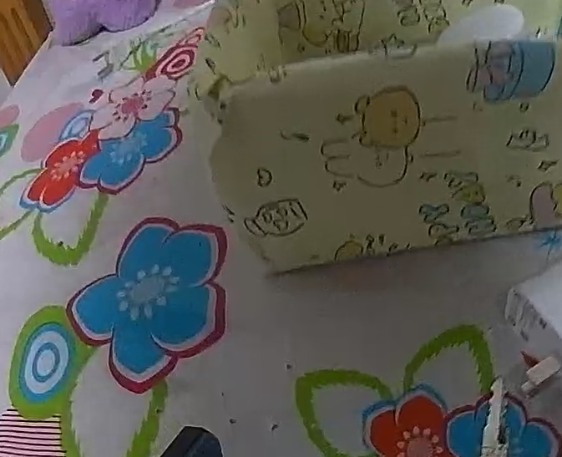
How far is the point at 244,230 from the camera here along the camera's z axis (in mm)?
197

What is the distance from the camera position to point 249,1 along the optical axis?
0.236 m

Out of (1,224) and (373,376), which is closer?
(373,376)

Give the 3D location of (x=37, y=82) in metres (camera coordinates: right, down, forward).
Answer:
(-0.247, -0.144, 0.452)

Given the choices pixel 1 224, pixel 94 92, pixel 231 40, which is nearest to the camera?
pixel 231 40

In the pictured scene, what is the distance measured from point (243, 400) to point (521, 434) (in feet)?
0.344

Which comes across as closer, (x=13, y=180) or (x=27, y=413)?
(x=27, y=413)

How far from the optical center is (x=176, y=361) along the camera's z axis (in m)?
0.210

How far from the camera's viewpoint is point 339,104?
14.9cm

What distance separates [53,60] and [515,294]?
491 millimetres

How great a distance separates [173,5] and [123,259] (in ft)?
1.068

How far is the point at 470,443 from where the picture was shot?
157 mm

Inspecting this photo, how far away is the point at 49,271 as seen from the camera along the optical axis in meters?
0.269

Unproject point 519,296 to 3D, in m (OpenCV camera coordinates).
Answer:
(0.083, 0.023, 0.164)

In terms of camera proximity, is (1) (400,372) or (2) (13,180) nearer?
(1) (400,372)

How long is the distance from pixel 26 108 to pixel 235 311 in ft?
1.083

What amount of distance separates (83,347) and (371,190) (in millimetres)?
152

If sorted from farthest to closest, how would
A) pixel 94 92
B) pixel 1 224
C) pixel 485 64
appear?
pixel 94 92 > pixel 1 224 > pixel 485 64

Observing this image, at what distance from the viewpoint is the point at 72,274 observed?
26.2 cm

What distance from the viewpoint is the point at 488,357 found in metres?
0.175

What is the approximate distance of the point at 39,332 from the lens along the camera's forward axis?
24.3 centimetres

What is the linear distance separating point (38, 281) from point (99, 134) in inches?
4.85

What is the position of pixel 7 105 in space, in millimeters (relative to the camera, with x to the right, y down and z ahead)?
(-274, -121, 440)
